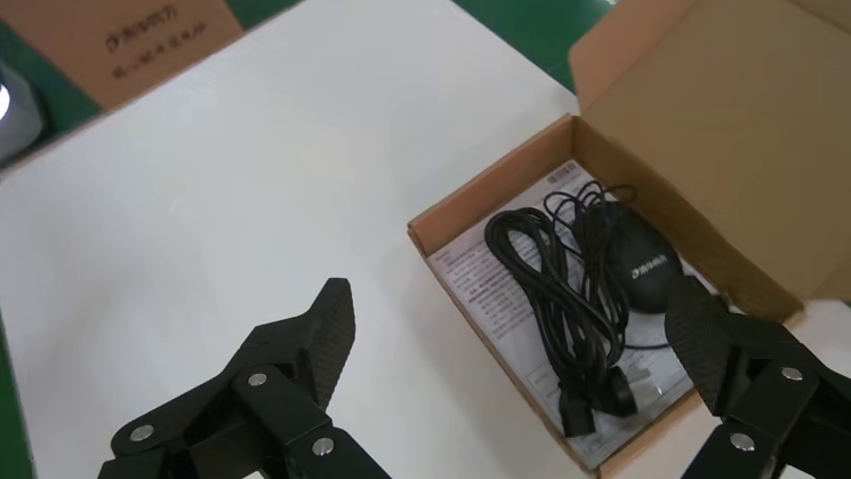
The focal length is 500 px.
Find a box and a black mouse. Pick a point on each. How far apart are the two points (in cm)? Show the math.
Box: pixel (770, 93), depth ≈ 39.6 cm
Black mouse: pixel (642, 257), depth ≈ 38.8 cm
Gap across the image ≈ 16.9 cm
Depth gap = 39.6 − 38.8 = 0.8 cm
Total distance = √(gap across the image² + depth gap²) = √(16.9² + 0.8²) = 16.9 cm
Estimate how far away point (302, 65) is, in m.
0.60
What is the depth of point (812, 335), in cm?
37.0
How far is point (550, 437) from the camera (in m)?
0.38
